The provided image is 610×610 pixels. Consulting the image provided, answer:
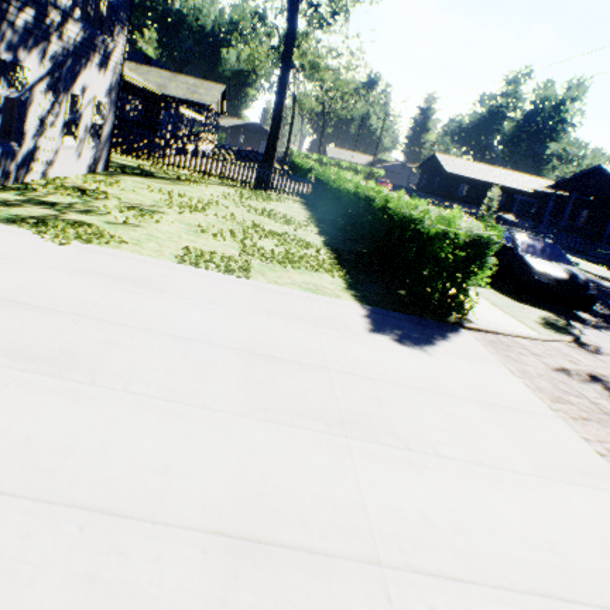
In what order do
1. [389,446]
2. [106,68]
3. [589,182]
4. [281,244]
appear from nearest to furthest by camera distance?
[389,446], [281,244], [106,68], [589,182]

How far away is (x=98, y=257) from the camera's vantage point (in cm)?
684

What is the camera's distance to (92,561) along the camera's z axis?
8.02 ft

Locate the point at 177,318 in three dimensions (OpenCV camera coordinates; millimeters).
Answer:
(-1590, 144, 5519)

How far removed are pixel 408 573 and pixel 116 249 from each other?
653 centimetres

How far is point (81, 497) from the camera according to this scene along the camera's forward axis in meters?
2.77

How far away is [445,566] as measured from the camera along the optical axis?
3.13 m

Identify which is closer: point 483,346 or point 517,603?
point 517,603

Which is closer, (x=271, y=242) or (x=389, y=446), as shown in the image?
(x=389, y=446)

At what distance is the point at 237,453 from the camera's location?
3545mm

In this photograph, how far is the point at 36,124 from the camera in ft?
34.6

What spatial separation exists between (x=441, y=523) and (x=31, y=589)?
2.60m

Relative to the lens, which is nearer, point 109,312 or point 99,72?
point 109,312

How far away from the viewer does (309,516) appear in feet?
10.4

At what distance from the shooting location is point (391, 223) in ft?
35.0

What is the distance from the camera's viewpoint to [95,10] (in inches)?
508

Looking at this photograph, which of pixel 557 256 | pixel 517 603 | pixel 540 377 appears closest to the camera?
pixel 517 603

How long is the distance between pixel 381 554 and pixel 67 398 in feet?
8.34

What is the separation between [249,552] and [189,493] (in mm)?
546

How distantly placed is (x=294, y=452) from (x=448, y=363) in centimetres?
345

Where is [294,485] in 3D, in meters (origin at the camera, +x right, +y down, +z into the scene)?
(-0.09, 1.27, 3.41)

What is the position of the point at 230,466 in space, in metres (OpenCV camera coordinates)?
(-0.55, 1.15, 3.40)

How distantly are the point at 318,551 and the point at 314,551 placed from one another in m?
0.03
